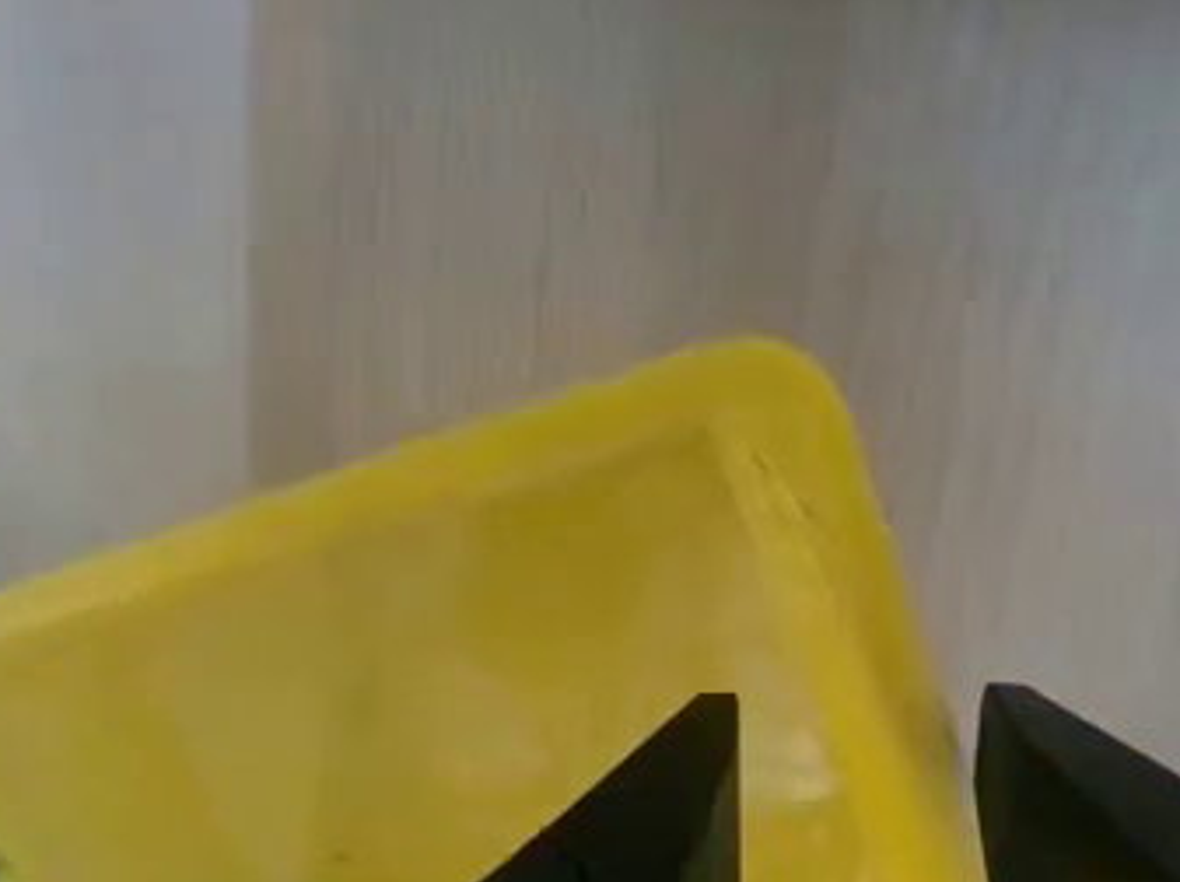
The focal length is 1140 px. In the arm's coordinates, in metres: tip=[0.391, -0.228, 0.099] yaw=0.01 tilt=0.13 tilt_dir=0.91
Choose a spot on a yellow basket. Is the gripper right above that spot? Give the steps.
Yellow basket: pixel (194, 754)
Going straight down, the gripper lands at: (788, 565)
Gap right in the picture ≈ -0.092 m
Gap up in the picture ≈ -0.030 m
Picture right, in the arm's axes = (cos(yaw), sin(yaw)) = (cos(0.01), sin(0.01)) = (1.000, 0.010)
Picture up, in the arm's axes = (-sin(yaw), cos(yaw)) = (-0.010, 1.000)
Move = gap right * picture right + gap up * picture up = -0.092 * (1.000, 0.010) + (-0.030) * (-0.010, 1.000) = (-0.092, -0.031) m
Target = tip + move = (0.391, -0.228) + (-0.092, -0.031) = (0.299, -0.259) m
Distance to move = sqrt((-0.092)^2 + (-0.031)^2) = 0.097 m
Lined up (within 0.02 m)? 0.097 >= 0.02, so no
